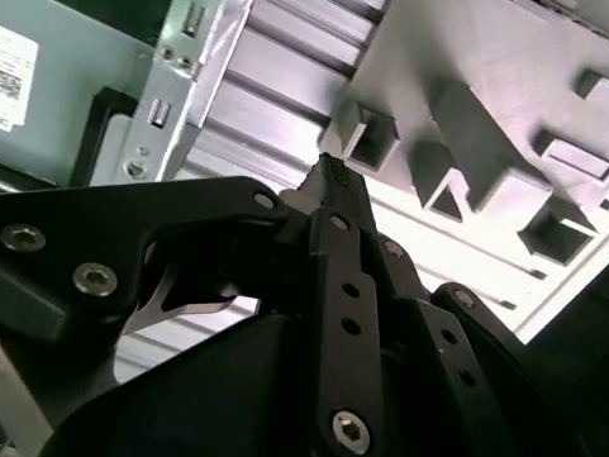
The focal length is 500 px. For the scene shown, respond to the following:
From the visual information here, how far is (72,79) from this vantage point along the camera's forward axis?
0.194 meters

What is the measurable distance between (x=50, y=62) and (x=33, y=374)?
0.159 metres

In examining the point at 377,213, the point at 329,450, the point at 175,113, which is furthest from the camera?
the point at 377,213

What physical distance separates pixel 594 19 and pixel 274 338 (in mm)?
334

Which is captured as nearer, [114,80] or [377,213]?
[114,80]

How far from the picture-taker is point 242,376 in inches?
3.00

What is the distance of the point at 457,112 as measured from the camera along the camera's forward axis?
1.045 feet

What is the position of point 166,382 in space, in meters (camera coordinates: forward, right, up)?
(0.069, -0.019, -0.021)

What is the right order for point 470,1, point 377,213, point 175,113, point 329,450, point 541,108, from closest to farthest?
1. point 329,450
2. point 175,113
3. point 470,1
4. point 541,108
5. point 377,213

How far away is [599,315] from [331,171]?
4.972 ft

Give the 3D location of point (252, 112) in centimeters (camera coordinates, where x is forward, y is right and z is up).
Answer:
(36.2, -3.8, 8.4)

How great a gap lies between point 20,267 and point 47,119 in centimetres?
15.5

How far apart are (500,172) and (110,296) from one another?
0.195 meters

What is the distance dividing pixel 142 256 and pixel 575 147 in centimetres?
35.1

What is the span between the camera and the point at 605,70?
333mm

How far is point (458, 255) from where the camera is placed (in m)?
0.425

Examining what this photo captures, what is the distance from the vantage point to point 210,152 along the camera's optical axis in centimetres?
38.0

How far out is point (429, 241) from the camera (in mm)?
418

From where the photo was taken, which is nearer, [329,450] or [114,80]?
[329,450]

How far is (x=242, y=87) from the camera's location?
0.354m

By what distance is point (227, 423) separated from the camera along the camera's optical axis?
68 millimetres

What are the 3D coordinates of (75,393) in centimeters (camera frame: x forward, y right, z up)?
(7.2, -3.3, -2.4)
